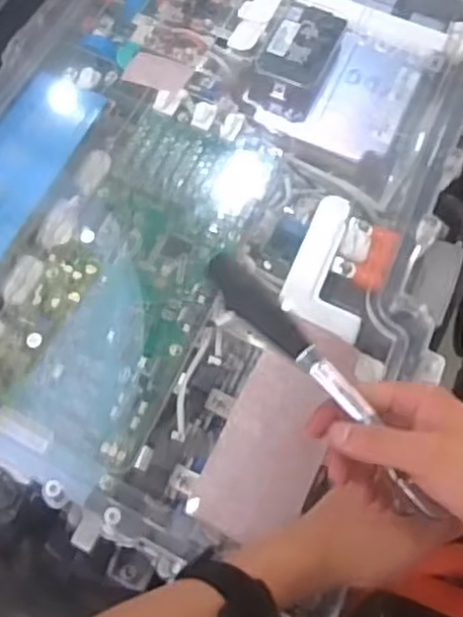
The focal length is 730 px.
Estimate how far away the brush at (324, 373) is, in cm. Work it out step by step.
Edges: (211, 260), (443, 511)
Actual size across the view ≈ 20.4 cm
Size in the image = √((443 - 211)² + (511 - 260)²) = 342 px
Distance = focal length × actual size / size in the image = 730 × 20.4 / 342 = 43.5 cm
